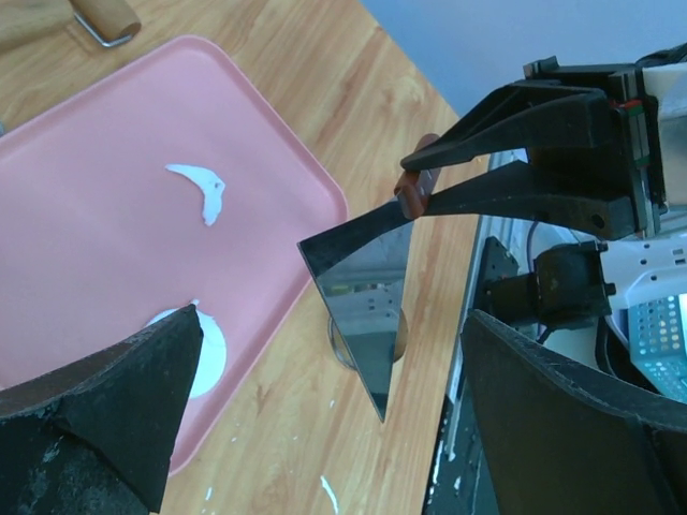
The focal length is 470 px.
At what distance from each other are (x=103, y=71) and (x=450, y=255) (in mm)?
417

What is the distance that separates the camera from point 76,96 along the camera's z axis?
31.7cm

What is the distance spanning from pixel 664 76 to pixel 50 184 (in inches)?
13.39

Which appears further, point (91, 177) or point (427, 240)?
point (427, 240)

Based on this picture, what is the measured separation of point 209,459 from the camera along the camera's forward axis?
318 millimetres

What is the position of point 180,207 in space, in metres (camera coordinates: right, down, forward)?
(-0.125, -0.038, 0.354)

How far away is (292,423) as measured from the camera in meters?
0.369

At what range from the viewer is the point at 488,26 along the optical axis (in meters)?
0.634

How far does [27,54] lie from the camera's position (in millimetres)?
312

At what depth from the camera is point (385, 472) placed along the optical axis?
41.8cm

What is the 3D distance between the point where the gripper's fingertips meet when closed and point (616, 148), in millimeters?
154

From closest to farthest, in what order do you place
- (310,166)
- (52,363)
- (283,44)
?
1. (52,363)
2. (310,166)
3. (283,44)

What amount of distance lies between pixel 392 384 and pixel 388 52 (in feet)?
1.412

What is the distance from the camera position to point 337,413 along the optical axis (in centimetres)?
40.1

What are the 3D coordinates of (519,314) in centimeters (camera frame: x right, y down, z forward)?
(21.0, 6.9, 56.0)

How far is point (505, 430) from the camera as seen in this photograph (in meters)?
0.111

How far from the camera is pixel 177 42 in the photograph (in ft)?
1.266

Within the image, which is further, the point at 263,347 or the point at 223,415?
the point at 263,347

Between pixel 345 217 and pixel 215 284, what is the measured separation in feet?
0.521

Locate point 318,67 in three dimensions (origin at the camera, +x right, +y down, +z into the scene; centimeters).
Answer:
(-2.8, -21.0, 51.3)

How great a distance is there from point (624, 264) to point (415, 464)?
0.291m

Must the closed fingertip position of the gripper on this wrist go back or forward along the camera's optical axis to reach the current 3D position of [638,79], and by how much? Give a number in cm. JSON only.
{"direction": "forward", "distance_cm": 4.9}

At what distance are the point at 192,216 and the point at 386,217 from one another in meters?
0.169

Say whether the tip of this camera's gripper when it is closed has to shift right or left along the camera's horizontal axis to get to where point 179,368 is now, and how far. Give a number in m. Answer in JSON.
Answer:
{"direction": "left", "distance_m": 0.041}

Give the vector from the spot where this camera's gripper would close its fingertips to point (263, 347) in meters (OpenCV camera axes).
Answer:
(-0.057, 0.050, 0.206)

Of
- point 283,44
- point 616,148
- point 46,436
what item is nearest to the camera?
point 46,436

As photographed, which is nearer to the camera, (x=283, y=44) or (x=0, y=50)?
(x=0, y=50)
